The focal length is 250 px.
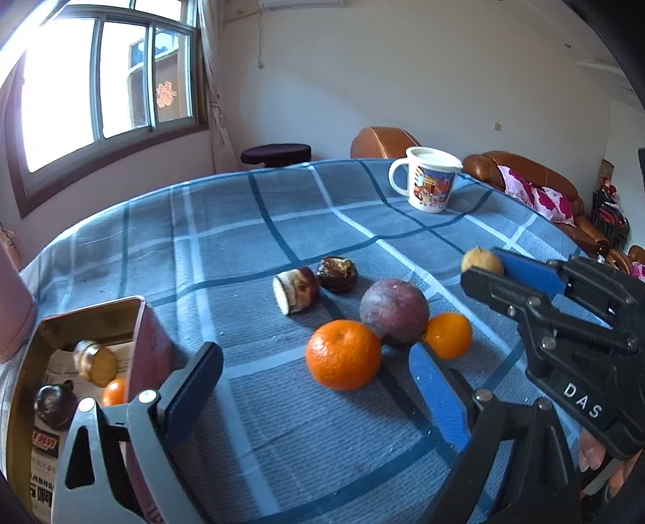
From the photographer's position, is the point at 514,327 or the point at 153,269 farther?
the point at 153,269

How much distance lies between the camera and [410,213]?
375 millimetres

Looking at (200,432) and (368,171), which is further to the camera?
(368,171)

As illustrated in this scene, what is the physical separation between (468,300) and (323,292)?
146 millimetres

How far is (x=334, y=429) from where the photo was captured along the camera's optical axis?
0.418ft

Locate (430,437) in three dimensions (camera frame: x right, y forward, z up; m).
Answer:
(0.071, 0.116, -0.100)

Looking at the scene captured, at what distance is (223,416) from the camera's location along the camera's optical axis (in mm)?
128

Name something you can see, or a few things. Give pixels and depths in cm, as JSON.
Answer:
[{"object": "purple round fruit", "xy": [394, 310], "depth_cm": 15.1}, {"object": "red tin", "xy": [139, 343], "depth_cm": 12.1}, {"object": "table", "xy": [242, 226], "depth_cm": 31.2}, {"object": "dark brown fruit", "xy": [337, 274], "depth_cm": 21.9}, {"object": "printed white mug", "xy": [429, 184], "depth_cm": 34.8}]

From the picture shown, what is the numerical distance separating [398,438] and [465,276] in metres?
0.103

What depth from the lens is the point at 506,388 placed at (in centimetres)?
13.3

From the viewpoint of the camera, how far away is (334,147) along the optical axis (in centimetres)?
218.7

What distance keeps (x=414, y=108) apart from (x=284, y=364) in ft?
8.461

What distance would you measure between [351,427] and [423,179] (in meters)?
0.367

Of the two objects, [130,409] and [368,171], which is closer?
[130,409]

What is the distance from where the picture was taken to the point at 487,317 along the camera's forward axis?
192 mm

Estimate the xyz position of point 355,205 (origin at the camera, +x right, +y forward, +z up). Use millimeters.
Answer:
(64, 381, 112)

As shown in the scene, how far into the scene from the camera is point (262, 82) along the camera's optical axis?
1791 millimetres

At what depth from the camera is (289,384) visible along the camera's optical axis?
0.499 feet
